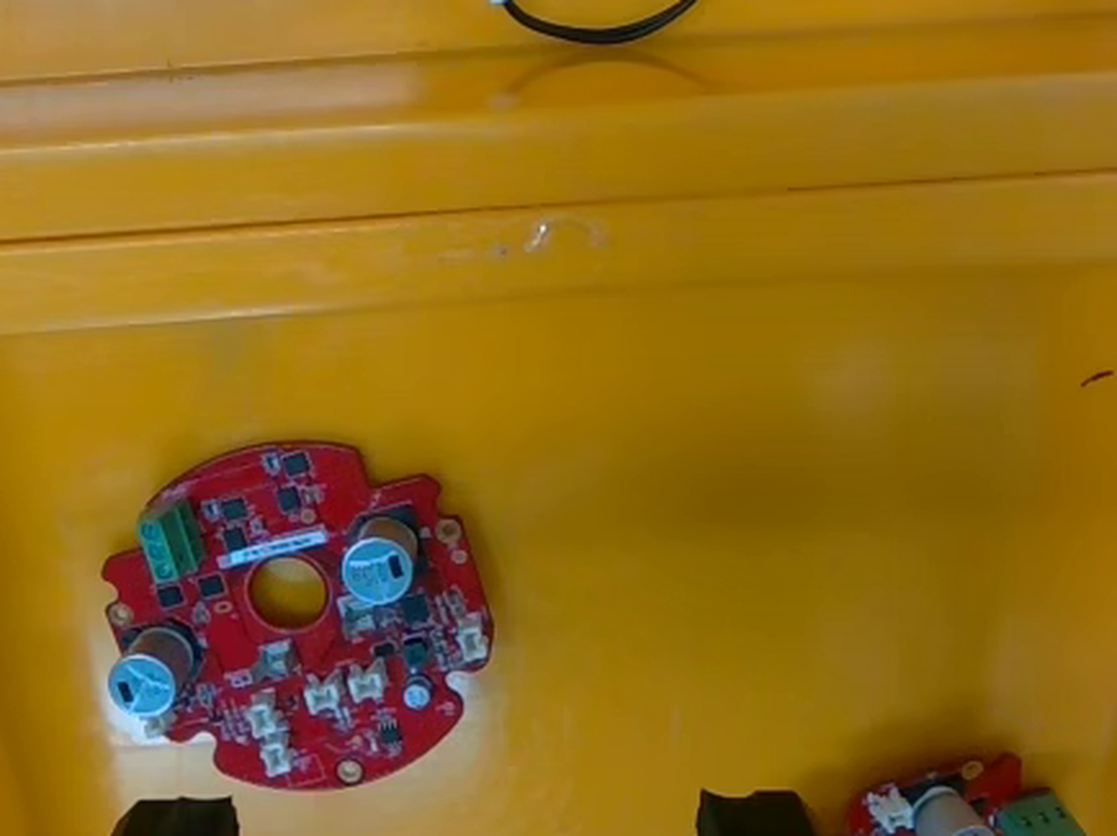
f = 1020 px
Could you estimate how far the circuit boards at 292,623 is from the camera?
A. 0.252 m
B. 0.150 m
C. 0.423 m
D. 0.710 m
A
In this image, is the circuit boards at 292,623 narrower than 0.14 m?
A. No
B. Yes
B
